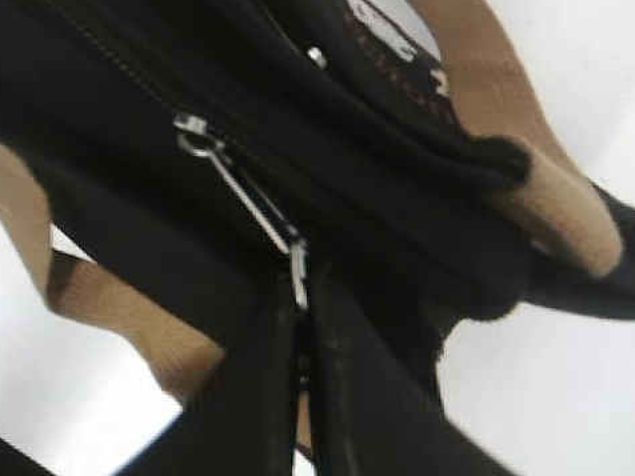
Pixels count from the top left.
Which of these two is further from the camera: the spot at <30, 430>, the spot at <339, 324>?

It's the spot at <30, 430>.

Distance between the spot at <339, 324> and the spot at <51, 356> please

Approximately 258 mm.

Is the spot at <211, 464> nearer to the point the photo was taken from than the spot at <60, 426>? Write 1 for yes and 0 for no.

1

I want to know how far the spot at <510, 372> is from the camera.

319 mm, roughly.

Say how far the spot at <211, 464> is from the spot at <60, 426>.

approx 286 mm

